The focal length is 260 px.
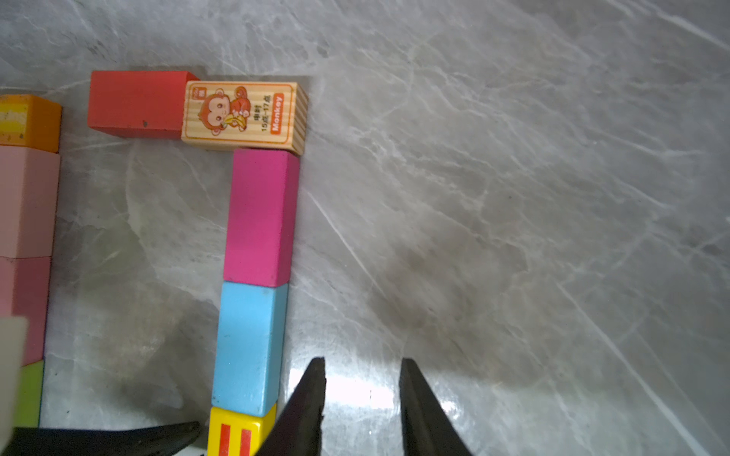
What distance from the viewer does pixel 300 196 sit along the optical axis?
135mm

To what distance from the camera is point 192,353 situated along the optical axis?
14.4 cm

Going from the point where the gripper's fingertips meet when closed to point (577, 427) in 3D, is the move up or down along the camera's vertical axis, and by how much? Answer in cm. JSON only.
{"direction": "down", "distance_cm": 3.2}

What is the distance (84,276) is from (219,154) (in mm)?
112

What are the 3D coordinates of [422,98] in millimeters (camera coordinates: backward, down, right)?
(-126, -59, 30)

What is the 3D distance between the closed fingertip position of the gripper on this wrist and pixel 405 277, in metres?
0.046

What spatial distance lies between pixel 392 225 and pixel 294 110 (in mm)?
69

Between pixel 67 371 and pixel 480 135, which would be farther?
pixel 67 371

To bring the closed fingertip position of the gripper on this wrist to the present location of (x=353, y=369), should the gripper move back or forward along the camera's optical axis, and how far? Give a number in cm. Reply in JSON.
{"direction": "forward", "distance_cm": 3.4}

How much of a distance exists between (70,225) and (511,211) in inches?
9.97

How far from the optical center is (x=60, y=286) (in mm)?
159

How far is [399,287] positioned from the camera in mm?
126

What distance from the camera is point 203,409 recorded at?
14.2 centimetres

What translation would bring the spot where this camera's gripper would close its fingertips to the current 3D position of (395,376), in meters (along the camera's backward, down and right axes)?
(-0.031, 0.017, 0.016)

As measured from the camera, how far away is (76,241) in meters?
0.157

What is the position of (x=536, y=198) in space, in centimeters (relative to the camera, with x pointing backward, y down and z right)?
(-11.7, -1.2, 8.0)

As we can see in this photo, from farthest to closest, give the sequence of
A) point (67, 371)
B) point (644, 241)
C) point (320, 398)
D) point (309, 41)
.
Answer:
point (67, 371)
point (309, 41)
point (644, 241)
point (320, 398)

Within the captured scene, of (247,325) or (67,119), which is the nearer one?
(247,325)

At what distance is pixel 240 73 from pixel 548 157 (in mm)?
162

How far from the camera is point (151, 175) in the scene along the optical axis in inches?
5.89

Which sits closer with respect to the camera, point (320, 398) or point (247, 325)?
point (320, 398)

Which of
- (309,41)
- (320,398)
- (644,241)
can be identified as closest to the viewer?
(320,398)

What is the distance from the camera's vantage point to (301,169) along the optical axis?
135 mm

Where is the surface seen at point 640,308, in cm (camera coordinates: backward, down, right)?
(-11.0, 3.3, 12.0)

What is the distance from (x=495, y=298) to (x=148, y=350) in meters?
0.191

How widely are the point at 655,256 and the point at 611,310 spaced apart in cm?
2.8

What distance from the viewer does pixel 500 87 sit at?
0.121 metres
